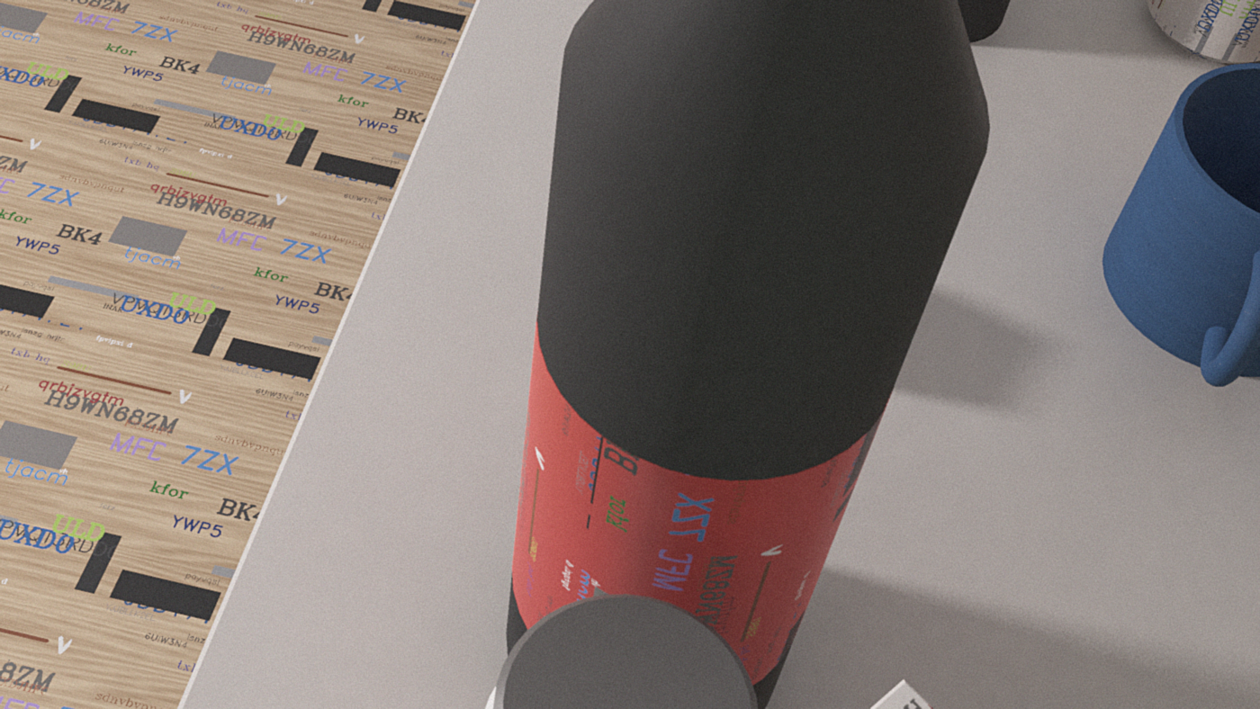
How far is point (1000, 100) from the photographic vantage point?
682 millimetres

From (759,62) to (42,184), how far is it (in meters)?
1.26

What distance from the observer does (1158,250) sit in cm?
58.2

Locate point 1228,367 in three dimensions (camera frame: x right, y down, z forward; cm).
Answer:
(20.7, 0.5, 54.3)

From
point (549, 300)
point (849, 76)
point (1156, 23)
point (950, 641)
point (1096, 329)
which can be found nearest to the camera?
point (849, 76)

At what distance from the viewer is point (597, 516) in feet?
1.24

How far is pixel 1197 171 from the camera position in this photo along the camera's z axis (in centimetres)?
55.2

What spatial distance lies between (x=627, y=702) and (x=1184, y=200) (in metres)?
0.33

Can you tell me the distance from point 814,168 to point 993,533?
0.29 meters

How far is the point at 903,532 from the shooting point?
535 millimetres

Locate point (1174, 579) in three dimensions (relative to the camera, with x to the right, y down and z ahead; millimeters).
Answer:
(186, 77, 535)

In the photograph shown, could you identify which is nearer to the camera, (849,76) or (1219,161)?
(849,76)

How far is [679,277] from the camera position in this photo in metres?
0.30

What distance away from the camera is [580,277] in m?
0.33

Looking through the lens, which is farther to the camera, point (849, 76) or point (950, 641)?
point (950, 641)

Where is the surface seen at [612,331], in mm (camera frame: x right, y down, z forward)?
(-4, -5, 328)

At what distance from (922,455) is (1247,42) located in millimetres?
283

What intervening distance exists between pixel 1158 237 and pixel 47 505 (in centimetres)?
91.3

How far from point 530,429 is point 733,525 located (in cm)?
6.1

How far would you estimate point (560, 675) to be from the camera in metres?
0.34

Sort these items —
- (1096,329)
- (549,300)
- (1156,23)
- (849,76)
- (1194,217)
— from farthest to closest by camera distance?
(1156,23), (1096,329), (1194,217), (549,300), (849,76)

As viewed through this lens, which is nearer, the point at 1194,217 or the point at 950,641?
the point at 950,641

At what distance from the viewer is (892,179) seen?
0.29 meters
